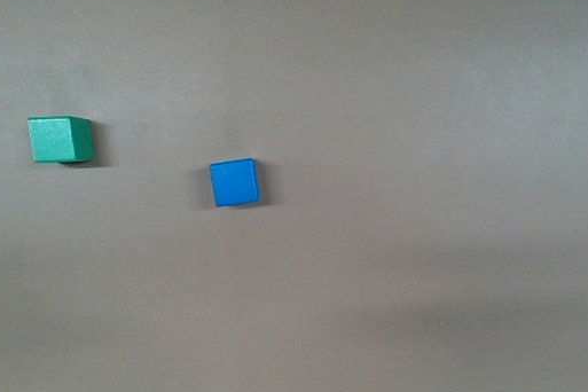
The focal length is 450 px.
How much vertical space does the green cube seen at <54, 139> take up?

5 cm

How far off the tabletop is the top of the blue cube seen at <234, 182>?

5 cm

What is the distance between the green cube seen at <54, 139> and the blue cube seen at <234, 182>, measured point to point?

21 cm

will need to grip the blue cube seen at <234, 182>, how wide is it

5 cm

